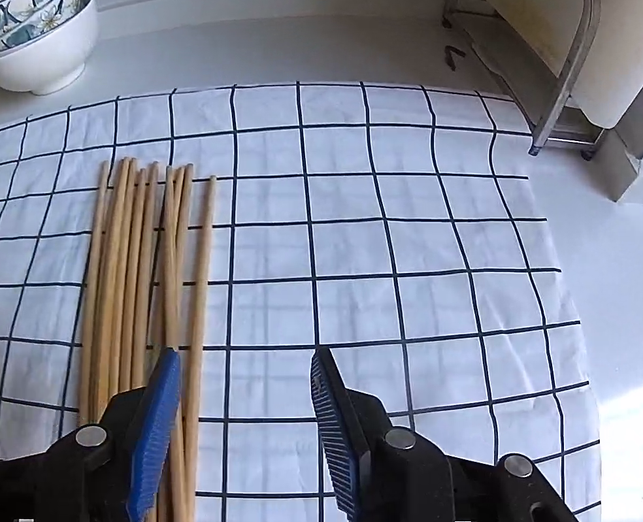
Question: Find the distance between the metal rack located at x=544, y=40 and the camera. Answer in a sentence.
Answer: The camera is separated from the metal rack located at x=544, y=40 by 0.252 m.

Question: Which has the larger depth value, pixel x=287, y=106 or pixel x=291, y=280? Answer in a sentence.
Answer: Between pixel x=287, y=106 and pixel x=291, y=280, the object deeper in the scene is pixel x=287, y=106.

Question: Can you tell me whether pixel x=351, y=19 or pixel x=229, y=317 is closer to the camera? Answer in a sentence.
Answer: Between pixel x=351, y=19 and pixel x=229, y=317, the one that comes first in depth is pixel x=229, y=317.

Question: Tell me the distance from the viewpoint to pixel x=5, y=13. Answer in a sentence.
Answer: Seen from the camera, pixel x=5, y=13 lies at a depth of 0.206 m.

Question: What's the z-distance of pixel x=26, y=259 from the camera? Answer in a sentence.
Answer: The depth of pixel x=26, y=259 is 0.221 m.

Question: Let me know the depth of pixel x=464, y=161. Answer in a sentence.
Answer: The distance between the lens and pixel x=464, y=161 is 0.280 m.

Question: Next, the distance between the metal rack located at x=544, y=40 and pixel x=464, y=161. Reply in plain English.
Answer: Straight-line distance, the metal rack located at x=544, y=40 to pixel x=464, y=161: 0.131 m.

